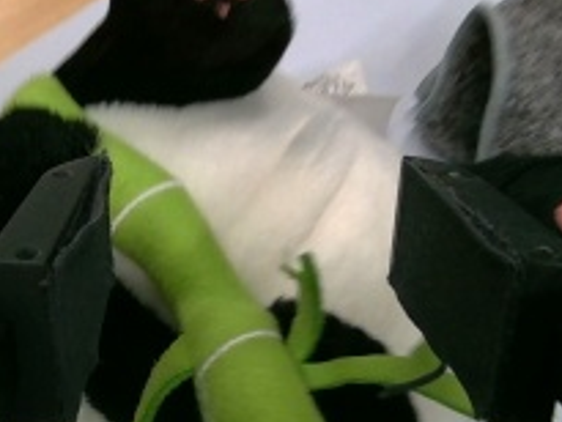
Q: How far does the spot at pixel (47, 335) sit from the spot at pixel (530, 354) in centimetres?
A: 5.9 centimeters
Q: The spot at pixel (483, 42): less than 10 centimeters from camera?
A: No
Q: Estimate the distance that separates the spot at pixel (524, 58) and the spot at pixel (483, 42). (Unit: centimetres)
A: 3.0 centimeters
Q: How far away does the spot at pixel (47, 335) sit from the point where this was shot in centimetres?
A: 6.9 centimeters
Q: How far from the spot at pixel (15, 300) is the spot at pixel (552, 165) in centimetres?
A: 13.1 centimeters
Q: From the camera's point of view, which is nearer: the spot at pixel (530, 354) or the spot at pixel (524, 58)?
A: The spot at pixel (530, 354)
